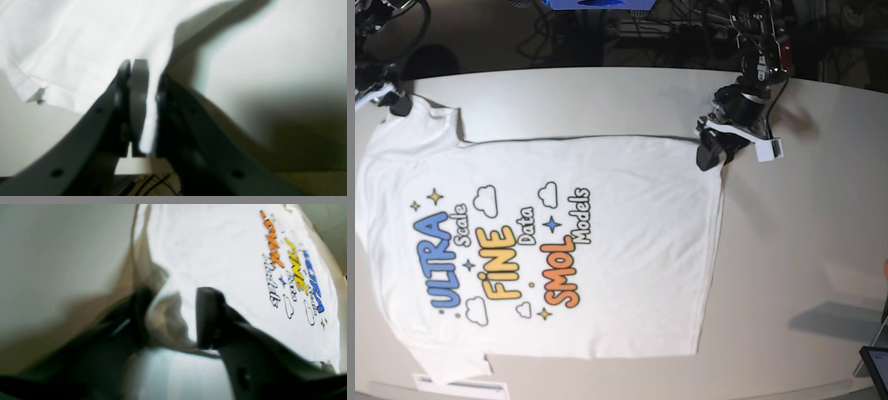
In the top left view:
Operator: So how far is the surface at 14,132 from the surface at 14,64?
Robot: 64 millimetres.
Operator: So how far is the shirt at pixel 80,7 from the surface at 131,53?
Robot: 47 millimetres.
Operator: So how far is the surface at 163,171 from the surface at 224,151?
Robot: 53 millimetres.
